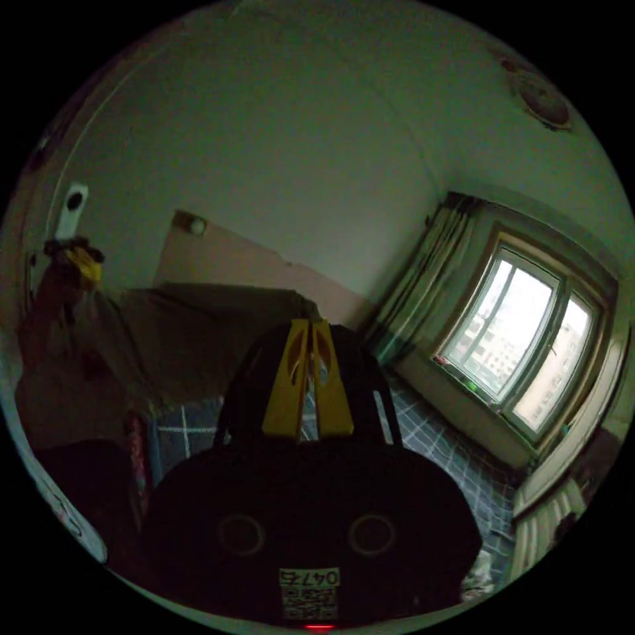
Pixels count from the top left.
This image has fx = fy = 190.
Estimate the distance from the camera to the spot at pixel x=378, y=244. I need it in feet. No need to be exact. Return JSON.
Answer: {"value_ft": 5}
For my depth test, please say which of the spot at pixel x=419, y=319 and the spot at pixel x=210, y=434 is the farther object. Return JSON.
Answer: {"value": "spot at pixel x=419, y=319"}
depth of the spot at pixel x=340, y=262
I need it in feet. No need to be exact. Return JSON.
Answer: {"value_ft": 4}
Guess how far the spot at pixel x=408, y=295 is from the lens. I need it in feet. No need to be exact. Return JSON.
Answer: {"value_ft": 6}
